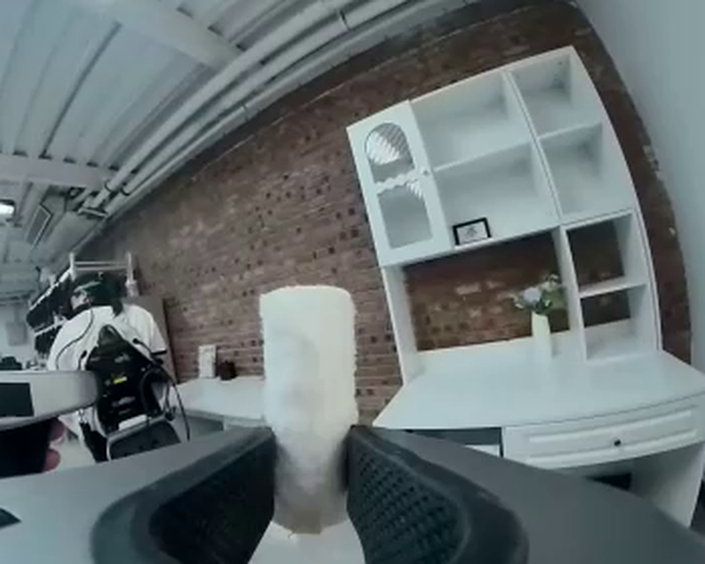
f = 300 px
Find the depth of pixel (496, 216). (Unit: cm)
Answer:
It's 127.9 cm away.
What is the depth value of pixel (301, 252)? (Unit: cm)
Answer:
179.4 cm from the camera.
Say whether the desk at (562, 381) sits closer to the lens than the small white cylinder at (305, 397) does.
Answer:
no
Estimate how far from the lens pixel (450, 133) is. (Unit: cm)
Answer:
The camera is 133.4 cm from pixel (450, 133).
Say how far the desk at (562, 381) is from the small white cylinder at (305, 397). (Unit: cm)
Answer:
Just about 110.6 cm.
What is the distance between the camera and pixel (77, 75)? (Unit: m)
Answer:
1.282 m from the camera.
